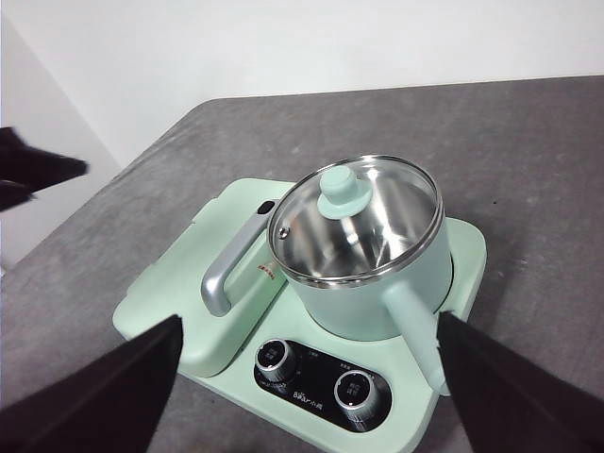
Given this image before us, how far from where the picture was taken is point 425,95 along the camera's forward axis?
2.470 feet

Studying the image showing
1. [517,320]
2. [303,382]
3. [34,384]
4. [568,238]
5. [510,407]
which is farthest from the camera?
[34,384]

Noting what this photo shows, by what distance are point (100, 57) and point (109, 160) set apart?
1.324ft

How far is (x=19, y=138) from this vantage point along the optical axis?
0.323 metres

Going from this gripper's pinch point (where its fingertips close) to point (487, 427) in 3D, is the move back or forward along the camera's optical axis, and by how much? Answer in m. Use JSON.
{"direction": "back", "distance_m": 0.029}

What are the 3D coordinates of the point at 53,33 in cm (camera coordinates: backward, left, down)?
(-119.8, 72.1, -54.0)

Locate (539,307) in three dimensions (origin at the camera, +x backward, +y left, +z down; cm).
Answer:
(-40.7, -21.9, 7.8)

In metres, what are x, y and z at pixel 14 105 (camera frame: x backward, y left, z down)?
(-1.229, 0.850, -0.346)

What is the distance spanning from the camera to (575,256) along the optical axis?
17.01 inches

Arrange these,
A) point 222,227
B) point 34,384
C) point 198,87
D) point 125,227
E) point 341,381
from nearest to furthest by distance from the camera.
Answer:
1. point 341,381
2. point 222,227
3. point 34,384
4. point 125,227
5. point 198,87

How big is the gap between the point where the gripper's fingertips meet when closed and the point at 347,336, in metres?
0.274

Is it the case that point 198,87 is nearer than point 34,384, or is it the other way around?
point 34,384

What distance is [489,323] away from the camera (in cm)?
41.3

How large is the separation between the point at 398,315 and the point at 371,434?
3.65 inches

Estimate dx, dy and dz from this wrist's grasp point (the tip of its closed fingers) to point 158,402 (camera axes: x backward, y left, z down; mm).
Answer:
(17, 39, 15)

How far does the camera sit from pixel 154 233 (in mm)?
729

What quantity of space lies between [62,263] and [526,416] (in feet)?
2.721

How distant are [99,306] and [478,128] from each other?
62.1cm

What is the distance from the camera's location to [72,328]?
0.621 metres

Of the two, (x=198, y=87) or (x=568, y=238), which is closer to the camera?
(x=568, y=238)

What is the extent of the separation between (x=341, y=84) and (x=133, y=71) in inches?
24.24

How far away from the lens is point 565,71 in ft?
2.127

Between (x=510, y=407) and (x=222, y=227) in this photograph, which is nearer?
(x=510, y=407)

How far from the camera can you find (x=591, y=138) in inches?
21.31

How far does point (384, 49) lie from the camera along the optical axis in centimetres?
76.9

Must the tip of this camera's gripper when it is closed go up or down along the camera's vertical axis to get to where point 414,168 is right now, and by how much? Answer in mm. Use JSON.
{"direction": "up", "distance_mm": 79}

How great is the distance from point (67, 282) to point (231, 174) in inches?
12.93
